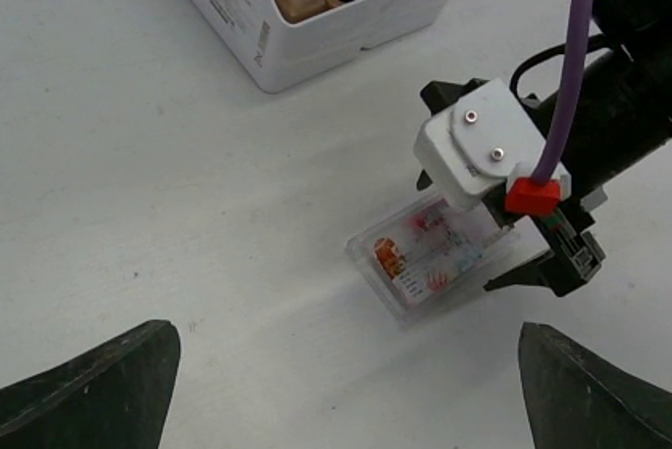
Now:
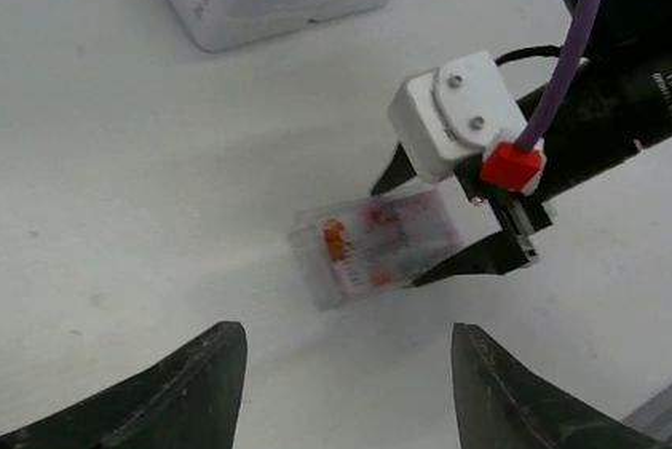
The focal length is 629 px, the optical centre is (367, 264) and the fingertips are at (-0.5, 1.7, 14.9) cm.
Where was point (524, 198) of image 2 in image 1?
[564, 206]
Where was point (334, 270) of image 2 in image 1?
[393, 286]
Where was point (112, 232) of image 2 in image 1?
[200, 267]
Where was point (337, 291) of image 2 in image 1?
[399, 305]
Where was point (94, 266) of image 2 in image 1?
[188, 297]
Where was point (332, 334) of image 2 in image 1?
[403, 344]
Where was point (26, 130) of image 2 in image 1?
[123, 186]
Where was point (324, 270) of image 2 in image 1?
[383, 288]
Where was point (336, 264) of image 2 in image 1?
[393, 279]
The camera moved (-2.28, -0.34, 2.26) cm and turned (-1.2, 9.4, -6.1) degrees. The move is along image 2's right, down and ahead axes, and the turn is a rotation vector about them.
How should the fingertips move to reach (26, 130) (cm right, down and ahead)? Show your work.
Match in image 1: (123, 186)
Lens distortion: small, but the shift is too small to rely on once the turn is undone
Estimated depth ≈ 33.2 cm
Right of the camera ≈ -18.2 cm
Down from the camera ≈ -7.2 cm
Offset = (right, down, depth) - fingertips = (-18.2, -7.2, 33.2) - (-0.5, 1.7, 14.9) = (-17.7, -8.9, 18.3) cm
Between the fingers? no
